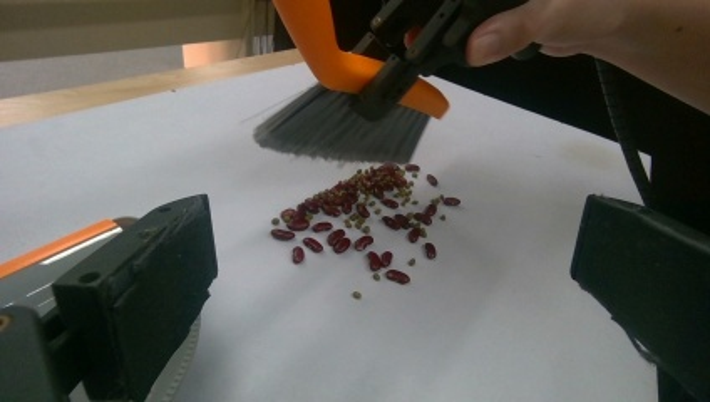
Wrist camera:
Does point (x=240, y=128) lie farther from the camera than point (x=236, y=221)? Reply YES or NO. YES
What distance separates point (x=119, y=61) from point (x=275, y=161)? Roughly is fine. 161 cm
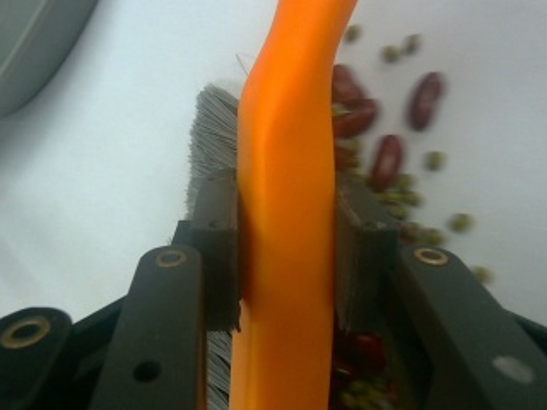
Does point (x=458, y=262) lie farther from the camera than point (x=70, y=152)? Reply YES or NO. NO
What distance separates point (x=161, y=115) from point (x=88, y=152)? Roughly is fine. 5 cm
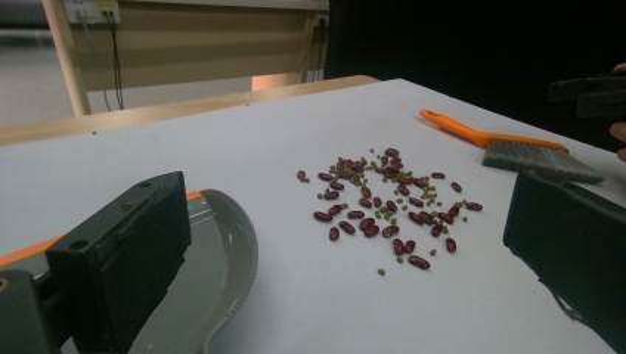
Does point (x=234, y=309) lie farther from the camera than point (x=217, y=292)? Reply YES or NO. NO
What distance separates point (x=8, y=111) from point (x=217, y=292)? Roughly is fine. 230 cm
